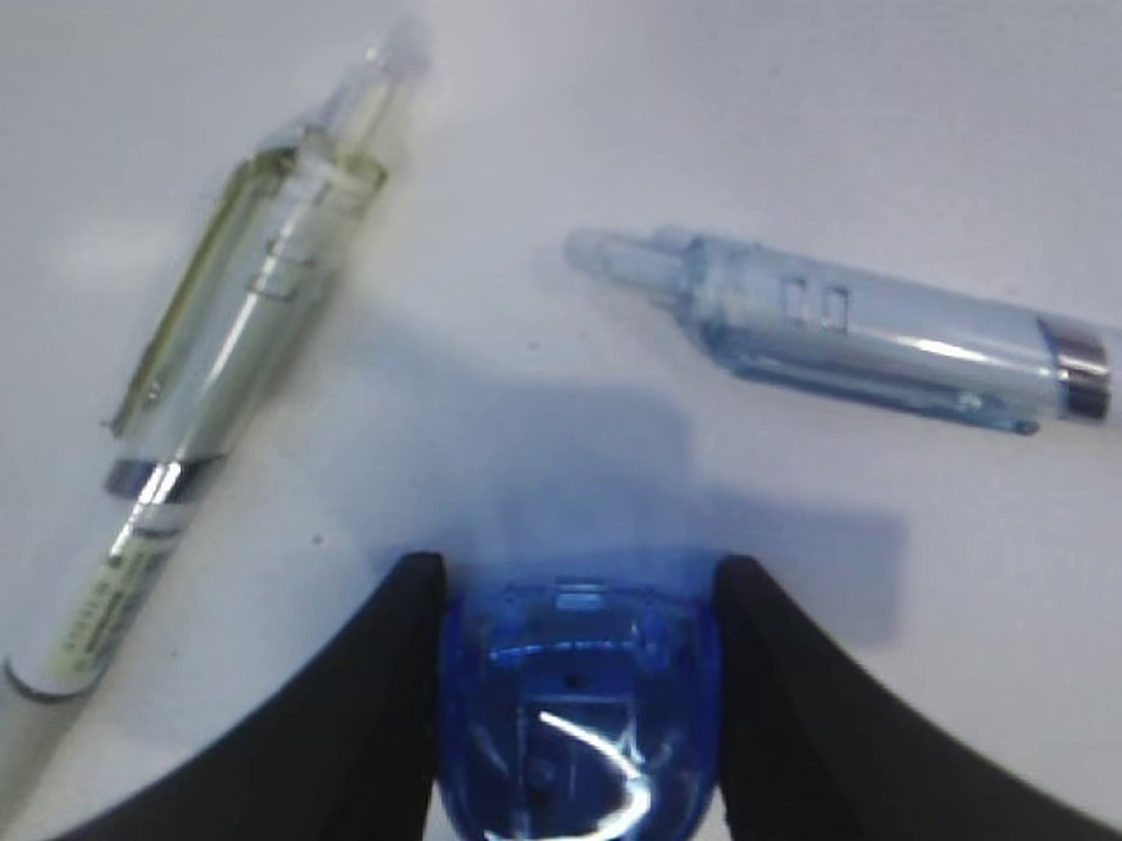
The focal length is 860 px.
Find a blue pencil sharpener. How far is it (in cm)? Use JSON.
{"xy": [579, 701], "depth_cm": 9.9}
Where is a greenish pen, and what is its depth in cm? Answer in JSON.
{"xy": [230, 333], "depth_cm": 10.3}
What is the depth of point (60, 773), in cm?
13.1
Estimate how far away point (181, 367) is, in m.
0.105
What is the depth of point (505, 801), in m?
0.099
